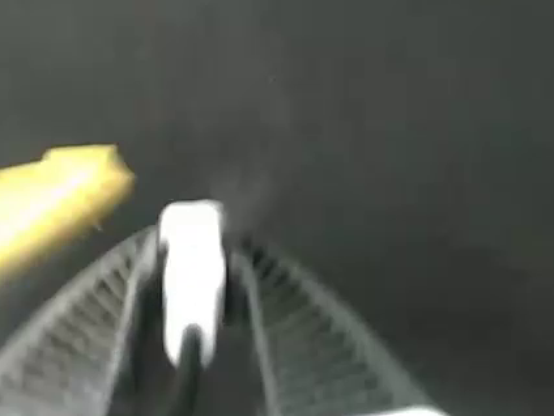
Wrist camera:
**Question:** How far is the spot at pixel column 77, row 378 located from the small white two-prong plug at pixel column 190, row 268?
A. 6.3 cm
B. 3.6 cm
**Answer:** B. 3.6 cm

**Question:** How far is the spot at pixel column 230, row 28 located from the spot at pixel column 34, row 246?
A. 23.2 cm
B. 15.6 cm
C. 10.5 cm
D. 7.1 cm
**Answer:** B. 15.6 cm

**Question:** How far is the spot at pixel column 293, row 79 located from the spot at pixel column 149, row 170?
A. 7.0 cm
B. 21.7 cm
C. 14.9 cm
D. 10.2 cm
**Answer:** A. 7.0 cm

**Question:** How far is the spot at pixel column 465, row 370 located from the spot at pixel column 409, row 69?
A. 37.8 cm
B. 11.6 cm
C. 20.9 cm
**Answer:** B. 11.6 cm

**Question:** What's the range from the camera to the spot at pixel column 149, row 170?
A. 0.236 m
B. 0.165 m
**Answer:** A. 0.236 m

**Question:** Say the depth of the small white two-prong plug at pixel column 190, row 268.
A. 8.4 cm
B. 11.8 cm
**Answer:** B. 11.8 cm

